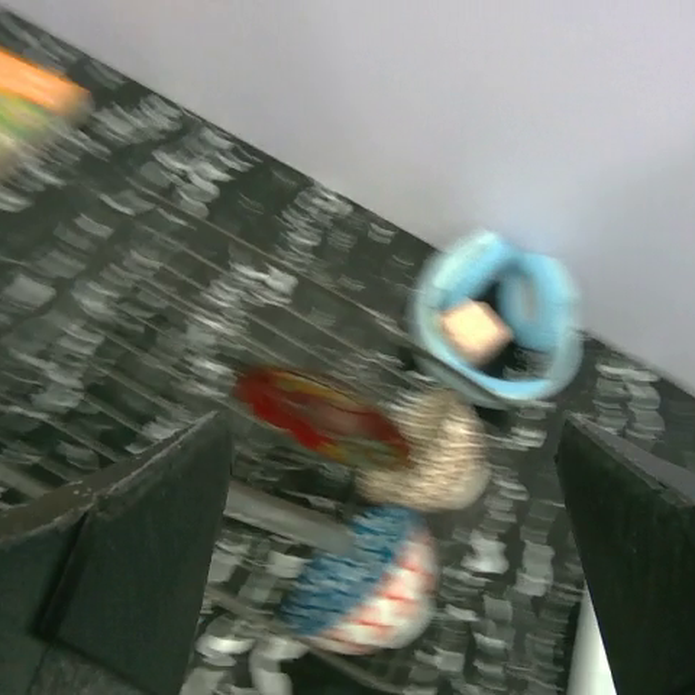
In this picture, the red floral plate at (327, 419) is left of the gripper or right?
left
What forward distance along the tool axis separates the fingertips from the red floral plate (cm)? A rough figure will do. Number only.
17
